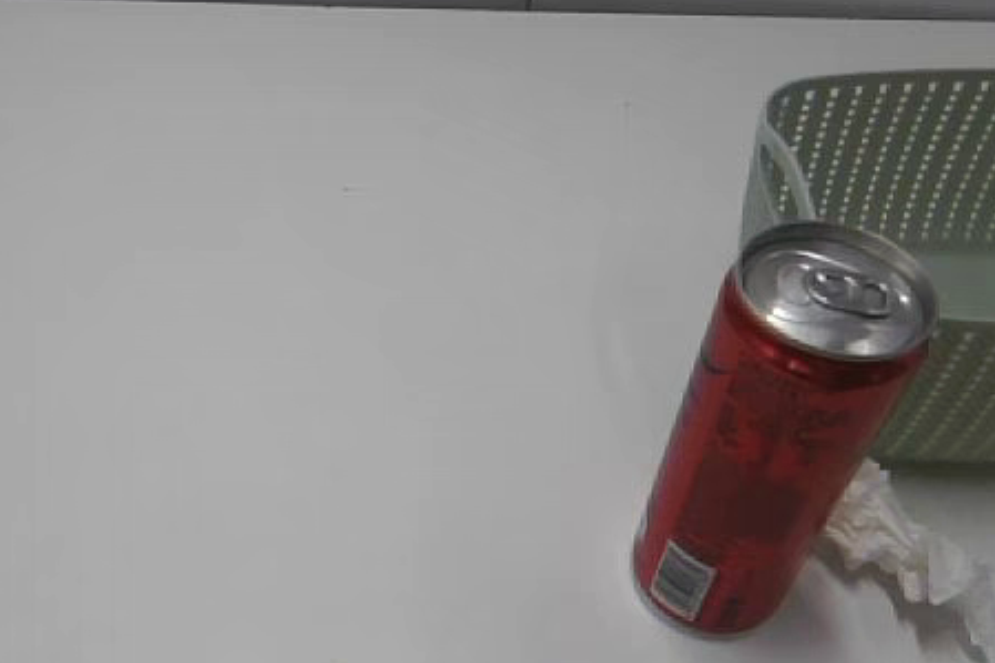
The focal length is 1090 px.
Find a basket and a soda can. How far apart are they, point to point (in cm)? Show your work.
Basket: at (951, 256), depth ≈ 49.2 cm
Soda can: at (776, 457), depth ≈ 30.1 cm
Difference across the image ≈ 16.7 cm
Depth difference = 49.2 - 30.1 = 19.1 cm
Distance = √(difference across the image² + depth difference²) = √(16.7² + 19.1²) = 25.4 cm
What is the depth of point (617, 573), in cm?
38.6
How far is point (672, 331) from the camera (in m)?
0.47
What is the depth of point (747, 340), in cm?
28.2
